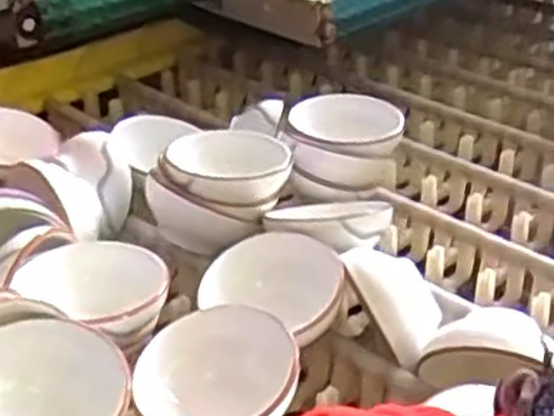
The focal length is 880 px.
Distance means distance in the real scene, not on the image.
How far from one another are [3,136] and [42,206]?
0.286 m

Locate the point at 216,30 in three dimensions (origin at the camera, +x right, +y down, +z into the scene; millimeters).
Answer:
(-77, -226, 1122)

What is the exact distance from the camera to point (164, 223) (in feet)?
2.467

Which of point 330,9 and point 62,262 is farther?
point 330,9

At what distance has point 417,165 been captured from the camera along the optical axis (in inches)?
37.36

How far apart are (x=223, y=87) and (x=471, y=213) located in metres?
0.396

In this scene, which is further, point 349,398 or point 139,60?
point 139,60

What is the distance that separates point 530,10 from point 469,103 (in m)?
0.292

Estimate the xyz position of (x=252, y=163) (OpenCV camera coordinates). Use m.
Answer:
(-0.022, -0.040, 0.791)

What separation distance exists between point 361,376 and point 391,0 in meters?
0.469

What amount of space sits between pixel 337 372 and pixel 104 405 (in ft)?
0.616

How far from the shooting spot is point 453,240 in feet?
2.701

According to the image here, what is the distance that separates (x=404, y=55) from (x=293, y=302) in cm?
50.1

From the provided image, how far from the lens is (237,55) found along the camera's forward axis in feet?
3.809

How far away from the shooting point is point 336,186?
80.9 centimetres

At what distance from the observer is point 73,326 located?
1.907ft

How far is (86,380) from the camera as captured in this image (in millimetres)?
579

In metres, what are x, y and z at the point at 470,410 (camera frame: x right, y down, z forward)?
(0.126, 0.132, 0.578)

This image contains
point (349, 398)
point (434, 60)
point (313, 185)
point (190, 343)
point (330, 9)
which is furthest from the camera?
point (434, 60)

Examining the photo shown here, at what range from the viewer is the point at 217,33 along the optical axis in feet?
3.720

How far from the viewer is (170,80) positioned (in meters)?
1.154

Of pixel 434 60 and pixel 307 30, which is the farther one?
pixel 434 60

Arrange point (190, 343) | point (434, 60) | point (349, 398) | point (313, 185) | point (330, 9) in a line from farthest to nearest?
point (434, 60)
point (330, 9)
point (313, 185)
point (349, 398)
point (190, 343)
